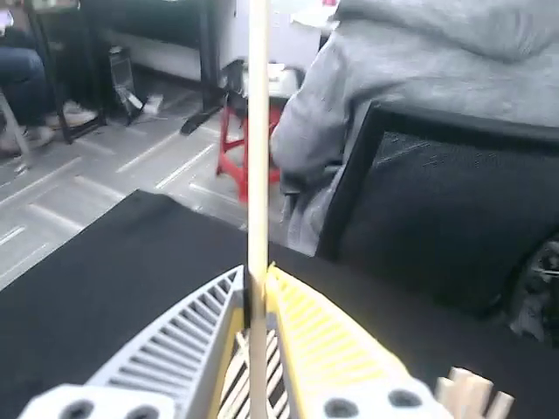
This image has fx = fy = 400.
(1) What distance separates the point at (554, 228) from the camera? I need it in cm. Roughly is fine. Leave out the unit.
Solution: 59
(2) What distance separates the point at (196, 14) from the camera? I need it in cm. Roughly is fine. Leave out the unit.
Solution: 176
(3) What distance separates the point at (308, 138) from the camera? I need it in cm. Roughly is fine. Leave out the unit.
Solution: 75
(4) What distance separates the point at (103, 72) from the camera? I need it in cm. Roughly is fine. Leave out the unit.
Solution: 188
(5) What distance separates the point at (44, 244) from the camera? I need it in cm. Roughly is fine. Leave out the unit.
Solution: 141
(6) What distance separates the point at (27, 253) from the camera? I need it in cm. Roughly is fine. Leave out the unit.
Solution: 137
